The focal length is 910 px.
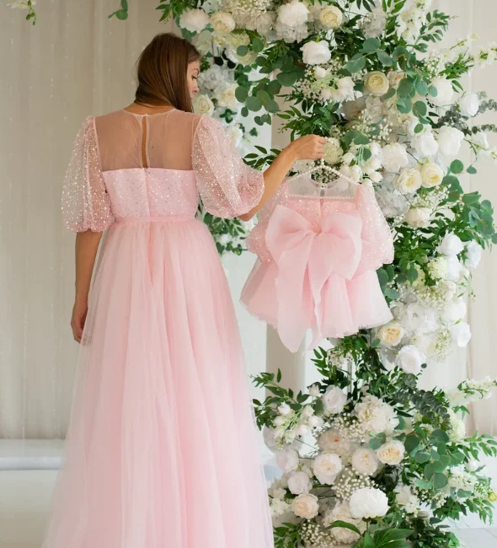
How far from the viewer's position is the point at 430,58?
3.13 m

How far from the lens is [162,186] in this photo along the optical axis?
2.84 m

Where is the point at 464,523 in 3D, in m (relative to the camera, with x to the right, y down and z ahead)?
(0.93, 1.07, 3.90)

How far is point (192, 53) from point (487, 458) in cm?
238

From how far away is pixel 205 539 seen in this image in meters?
2.67

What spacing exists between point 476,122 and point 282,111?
1009mm

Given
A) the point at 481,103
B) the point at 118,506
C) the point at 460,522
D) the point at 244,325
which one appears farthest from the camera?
the point at 244,325

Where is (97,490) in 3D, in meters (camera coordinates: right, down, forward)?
(-0.46, 0.66, 2.76)

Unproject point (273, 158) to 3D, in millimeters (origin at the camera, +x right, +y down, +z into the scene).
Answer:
(94, -436, 3455)

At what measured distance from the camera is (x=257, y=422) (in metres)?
3.43

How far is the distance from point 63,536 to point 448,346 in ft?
4.92

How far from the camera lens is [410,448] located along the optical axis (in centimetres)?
320

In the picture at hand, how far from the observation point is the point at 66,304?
16.4 feet

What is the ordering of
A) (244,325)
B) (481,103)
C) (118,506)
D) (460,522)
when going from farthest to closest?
(244,325) → (460,522) → (481,103) → (118,506)

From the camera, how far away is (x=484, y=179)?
470 centimetres

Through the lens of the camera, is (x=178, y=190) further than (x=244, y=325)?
No

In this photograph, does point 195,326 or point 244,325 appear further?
point 244,325

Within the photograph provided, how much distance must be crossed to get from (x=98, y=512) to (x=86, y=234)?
89 cm

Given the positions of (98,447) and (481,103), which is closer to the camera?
(98,447)

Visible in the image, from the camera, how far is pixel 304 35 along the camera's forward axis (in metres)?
3.09

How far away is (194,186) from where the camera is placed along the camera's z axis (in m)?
2.87

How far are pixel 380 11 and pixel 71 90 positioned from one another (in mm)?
2344

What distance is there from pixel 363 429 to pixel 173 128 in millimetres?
1274
